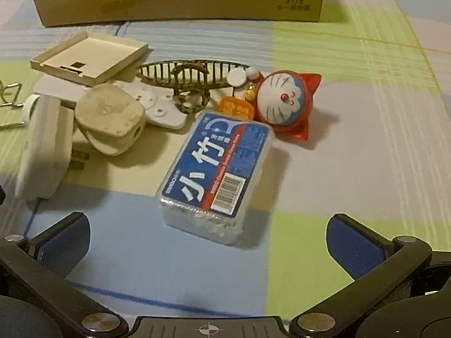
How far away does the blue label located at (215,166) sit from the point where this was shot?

23.1cm.

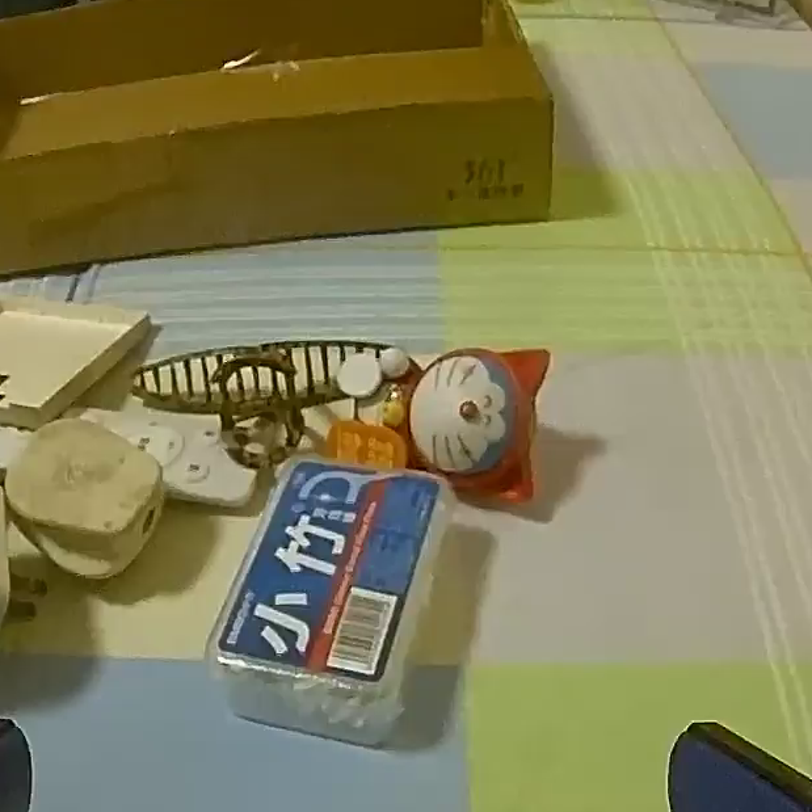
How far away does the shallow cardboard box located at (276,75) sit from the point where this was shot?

57.5cm.

